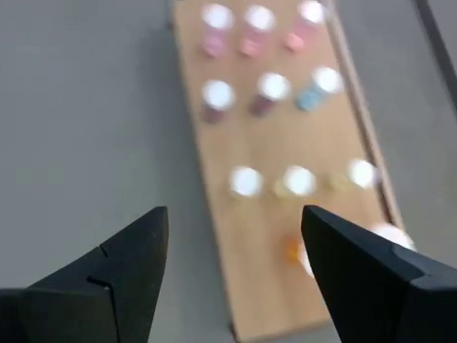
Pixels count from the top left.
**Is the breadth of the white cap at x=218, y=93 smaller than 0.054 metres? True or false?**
true

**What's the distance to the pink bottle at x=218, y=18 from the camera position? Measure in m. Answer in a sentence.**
From the lens, the pink bottle at x=218, y=18 is about 0.309 metres away.

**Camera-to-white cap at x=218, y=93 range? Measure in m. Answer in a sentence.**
The white cap at x=218, y=93 appears at a camera distance of 0.295 metres.

